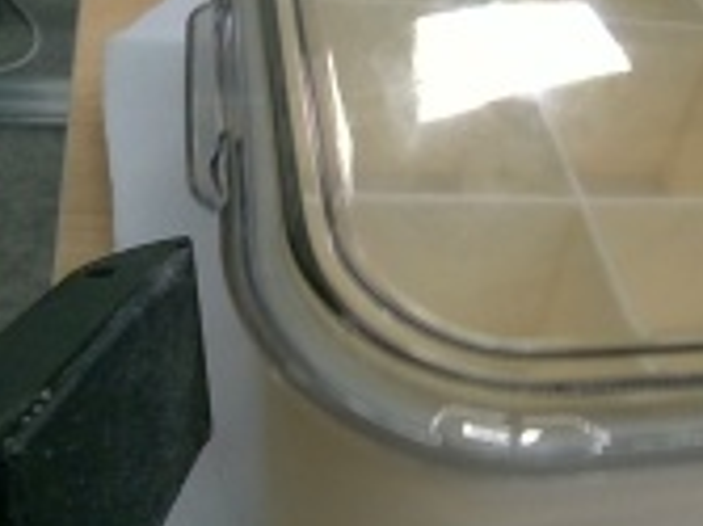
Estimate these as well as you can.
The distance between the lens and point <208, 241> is 9 in.
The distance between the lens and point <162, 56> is 10 in.
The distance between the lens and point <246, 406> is 7 in.
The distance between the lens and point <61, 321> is 3 in.
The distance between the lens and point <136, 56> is 10 in.
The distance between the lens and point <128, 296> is 3 in.
